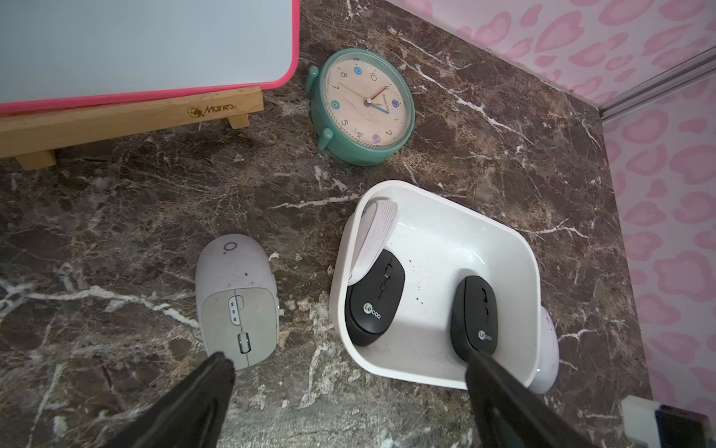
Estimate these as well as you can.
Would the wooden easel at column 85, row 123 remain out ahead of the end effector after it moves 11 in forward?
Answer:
No.
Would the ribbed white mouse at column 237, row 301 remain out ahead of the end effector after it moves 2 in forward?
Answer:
Yes.
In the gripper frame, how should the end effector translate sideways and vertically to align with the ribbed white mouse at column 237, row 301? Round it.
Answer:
Go 0.09 m left and 0.05 m down.
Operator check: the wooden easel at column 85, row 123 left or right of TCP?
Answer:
Left for the wooden easel at column 85, row 123.
